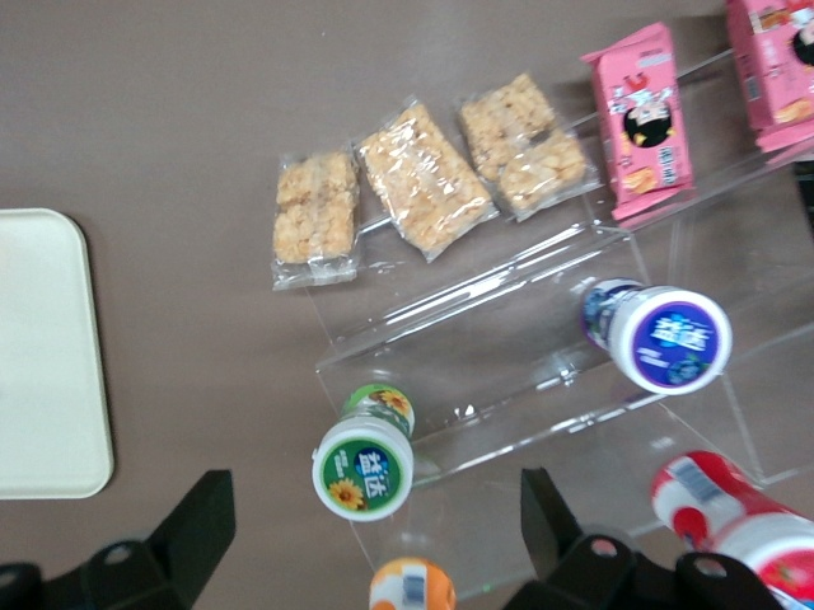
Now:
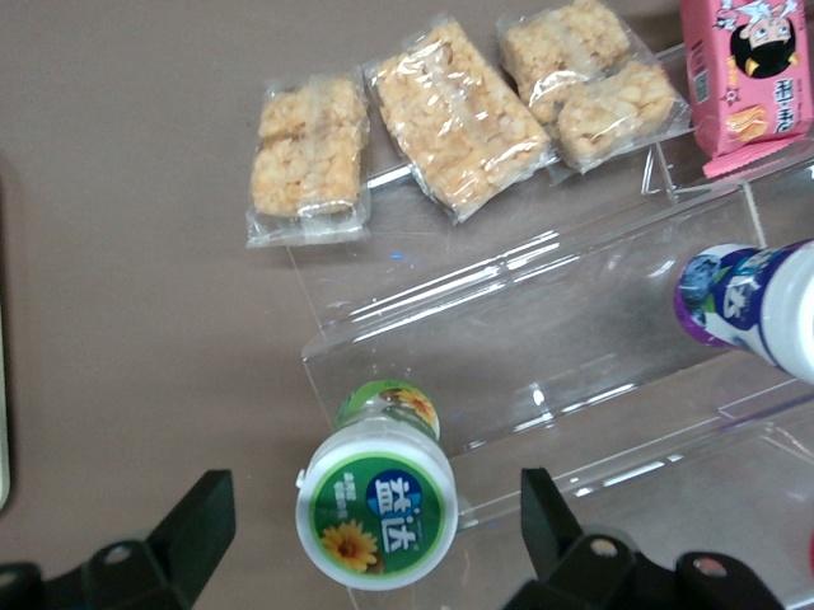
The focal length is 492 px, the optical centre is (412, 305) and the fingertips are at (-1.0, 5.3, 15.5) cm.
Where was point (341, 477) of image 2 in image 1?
[338, 452]
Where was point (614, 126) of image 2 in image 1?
[540, 187]
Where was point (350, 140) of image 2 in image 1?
[344, 204]
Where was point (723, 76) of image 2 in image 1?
[618, 147]
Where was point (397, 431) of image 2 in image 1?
[373, 423]
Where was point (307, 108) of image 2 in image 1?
[311, 180]
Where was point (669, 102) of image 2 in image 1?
[581, 167]
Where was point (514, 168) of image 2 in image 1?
[466, 221]
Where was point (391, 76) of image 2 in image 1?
[373, 149]
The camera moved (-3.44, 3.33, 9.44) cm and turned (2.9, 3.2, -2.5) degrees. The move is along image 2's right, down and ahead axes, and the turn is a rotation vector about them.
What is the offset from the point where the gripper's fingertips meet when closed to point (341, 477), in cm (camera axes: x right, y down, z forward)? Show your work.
Match in image 1: (338, 452)
Lens distortion: small
Corrected for the turn = (338, 452) rotated by (-2.9, -3.2, 2.5) degrees = (301, 477)
Disparity in x = 301 − 341 = -40 px
Pixels from centre = 301 − 412 = -111 px
Depth = (focal length × move right − pixels from centre × move ahead) / disparity = (492 × (-3.44) − (-111) × 9.44) / (-40) = (-1692.48 − (-1047.84)) / (-40) = -644.64 / (-40) = 16.1 cm
Right of the camera = (x − centre x) × depth / focal length = (341 − 412) × 16.1 / 492 = -2.3 cm
Down from the camera = (y − centre y) × depth / focal length = (477 − 305) × 16.1 / 492 = 5.6 cm
From the fingertips = (right, down, depth) − fingertips = (-2.3, 5.6, 16.1) − (-1.0, 5.3, 15.5) = (-1.3, 0.3, 0.6) cm
Would the fingertips close on that exact spot? yes
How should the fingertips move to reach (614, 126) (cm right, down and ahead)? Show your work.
Match in image 1: (540, 187)
Lens distortion: small
Corrected for the turn = (540, 187) rotated by (-2.9, -3.2, 2.5) degrees = (514, 219)
Disparity in x = 514 − 614 = -100 px
Pixels from centre = 514 − 412 = 102 px
Depth = (focal length × move right − pixels from centre × move ahead) / disparity = (492 × (-3.44) − 102 × 9.44) / (-100) = (-1692.48 − 962.88) / (-100) = -2655.36 / (-100) = 26.6 cm
Right of the camera ≈ 11.0 cm
Down from the camera ≈ -9.8 cm
From the fingertips = (right, down, depth) − fingertips = (11.0, -9.8, 26.6) − (-1.0, 5.3, 15.5) = (12.0, -15.1, 11.1) cm
Would the fingertips close on that exact spot? no
